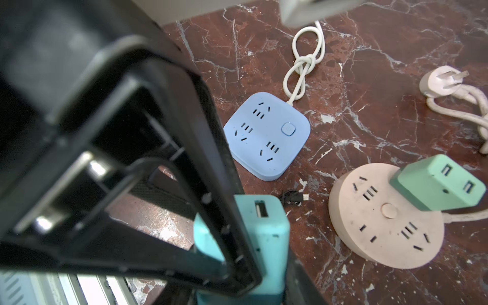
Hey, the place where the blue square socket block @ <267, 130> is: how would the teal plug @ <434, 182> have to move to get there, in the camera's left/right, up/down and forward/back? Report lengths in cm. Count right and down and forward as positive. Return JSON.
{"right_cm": -13.3, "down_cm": -5.1, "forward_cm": 7.6}
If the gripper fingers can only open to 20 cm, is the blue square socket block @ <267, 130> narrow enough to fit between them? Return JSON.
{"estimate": true}
